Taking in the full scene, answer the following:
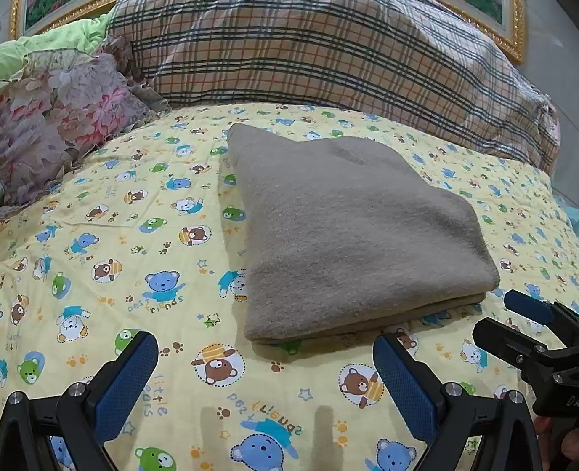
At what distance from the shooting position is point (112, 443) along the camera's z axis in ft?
0.332

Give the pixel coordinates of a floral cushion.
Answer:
(47, 119)

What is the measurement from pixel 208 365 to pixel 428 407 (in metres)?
0.157

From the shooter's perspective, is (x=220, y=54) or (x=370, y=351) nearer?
(x=370, y=351)

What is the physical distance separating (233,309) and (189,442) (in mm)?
119

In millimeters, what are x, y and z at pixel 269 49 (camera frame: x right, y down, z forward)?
(-37, -466, 529)

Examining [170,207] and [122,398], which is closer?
[122,398]

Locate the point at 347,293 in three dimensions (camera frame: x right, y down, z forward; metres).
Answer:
(0.043, 0.041, 0.183)

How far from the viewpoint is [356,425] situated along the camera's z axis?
0.142 meters

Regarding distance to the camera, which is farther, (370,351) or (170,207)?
(170,207)

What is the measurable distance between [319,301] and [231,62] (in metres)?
0.638

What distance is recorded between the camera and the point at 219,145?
1.512 feet

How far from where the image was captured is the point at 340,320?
0.177 meters

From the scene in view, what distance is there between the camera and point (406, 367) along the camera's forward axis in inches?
3.14

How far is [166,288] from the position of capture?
0.722 feet

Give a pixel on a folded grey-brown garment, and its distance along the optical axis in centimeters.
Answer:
(354, 237), 20.7 centimeters

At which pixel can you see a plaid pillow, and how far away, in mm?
(313,47), 526 mm

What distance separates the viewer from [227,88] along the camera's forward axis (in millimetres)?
598

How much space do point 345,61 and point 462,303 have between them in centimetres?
60.6

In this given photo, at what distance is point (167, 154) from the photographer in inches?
16.70
